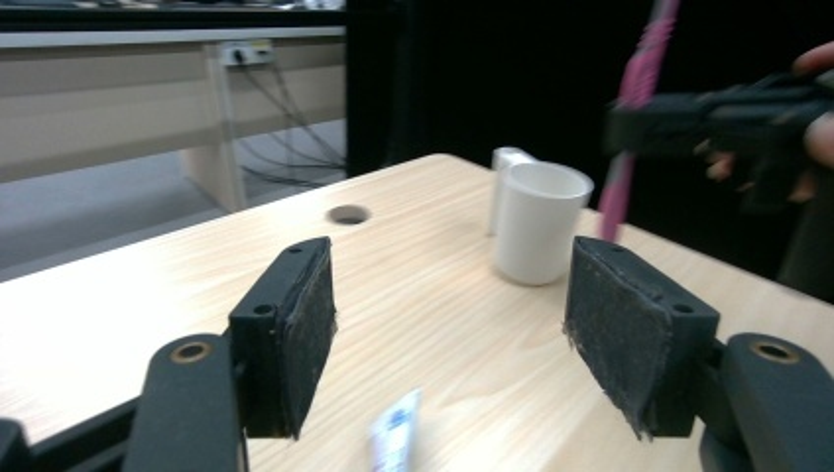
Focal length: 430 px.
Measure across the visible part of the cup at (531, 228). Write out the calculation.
Actual size ≈ 11.9 cm
Edge pixels: (515, 282), (552, 164)
Apparent size = √((552 - 515)² + (282 - 164)²) = 124 px
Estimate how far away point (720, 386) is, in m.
0.06
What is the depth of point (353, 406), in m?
0.28
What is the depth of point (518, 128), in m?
1.16
